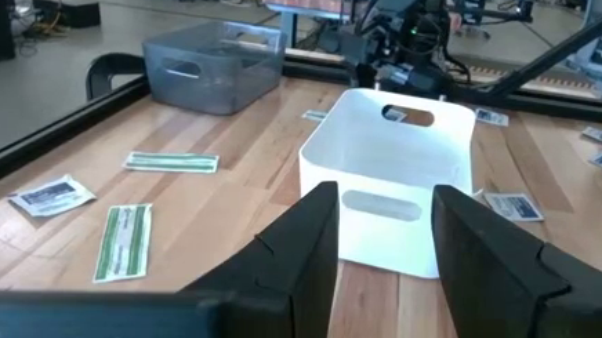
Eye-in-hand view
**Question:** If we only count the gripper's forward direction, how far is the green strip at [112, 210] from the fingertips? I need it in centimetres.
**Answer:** 23.8 centimetres

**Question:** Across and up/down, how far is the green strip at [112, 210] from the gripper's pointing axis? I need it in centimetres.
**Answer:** left: 21.8 centimetres / down: 13.9 centimetres

